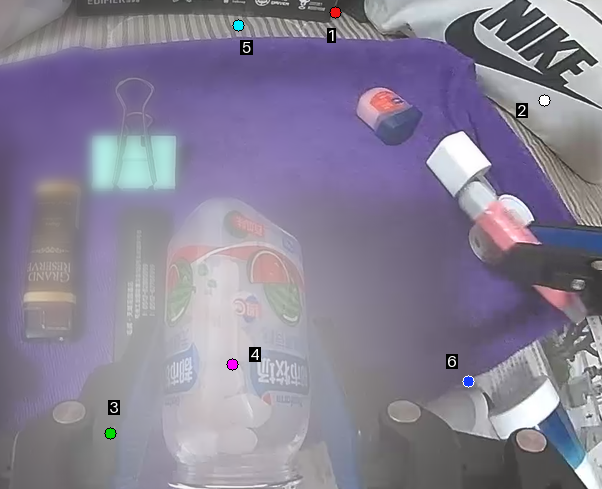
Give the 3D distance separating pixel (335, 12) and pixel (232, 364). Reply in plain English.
My estimate is 359 mm.

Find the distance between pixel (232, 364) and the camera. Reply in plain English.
I'd estimate 91 mm.

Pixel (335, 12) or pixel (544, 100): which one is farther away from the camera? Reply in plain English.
Pixel (335, 12) is further.

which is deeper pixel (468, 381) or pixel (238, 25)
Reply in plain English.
Pixel (238, 25), it's more distant.

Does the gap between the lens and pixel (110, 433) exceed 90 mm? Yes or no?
no

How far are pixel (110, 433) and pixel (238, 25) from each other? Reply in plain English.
They're about 314 mm apart.

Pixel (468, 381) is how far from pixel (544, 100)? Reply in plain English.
Around 240 mm.

